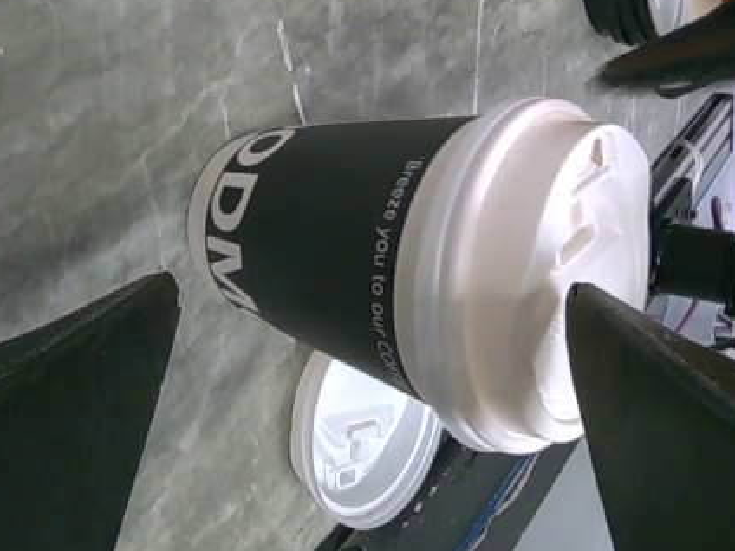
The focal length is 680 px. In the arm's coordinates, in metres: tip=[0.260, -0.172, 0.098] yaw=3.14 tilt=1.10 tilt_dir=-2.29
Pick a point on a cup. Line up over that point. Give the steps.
Cup: pixel (415, 248)
Going straight down, the gripper lands at: (367, 294)
Gap right in the image ≈ 0.005 m
Gap up in the image ≈ 0.011 m
Image right, in the arm's axes = (cos(yaw), sin(yaw)) = (cos(3.14), sin(3.14)) = (-1.000, 0.002)
Image up, in the arm's axes = (-sin(yaw), cos(yaw)) = (-0.002, -1.000)
Move = gap right × image right + gap up × image up = 0.005 × (-1.000, 0.002) + 0.011 × (-0.002, -1.000) = (-0.005, -0.011) m
Target = tip + move = (0.260, -0.172) + (-0.005, -0.011) = (0.255, -0.183) m
Distance to move = √((-0.005)² + (-0.011)²) = 0.012 m
Lined up before the move (within 0.02 m)? 0.012 < 0.02, so yes
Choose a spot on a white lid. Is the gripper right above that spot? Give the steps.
White lid: pixel (364, 442)
Going straight down, the gripper lands at: (367, 294)
Gap right in the image ≈ 0.100 m
Gap up in the image ≈ -0.101 m
Image right, in the arm's axes = (cos(yaw), sin(yaw)) = (cos(3.14), sin(3.14)) = (-1.000, 0.002)
Image up, in the arm's axes = (-sin(yaw), cos(yaw)) = (-0.002, -1.000)
Move = gap right × image right + gap up × image up = 0.100 × (-1.000, 0.002) + (-0.101) × (-0.002, -1.000) = (-0.100, 0.101) m
Target = tip + move = (0.260, -0.172) + (-0.100, 0.101) = (0.160, -0.071) m
Distance to move = √((-0.100)² + 0.101²) = 0.142 m
Lined up (within 0.02 m)? 0.142 ≥ 0.02, so no
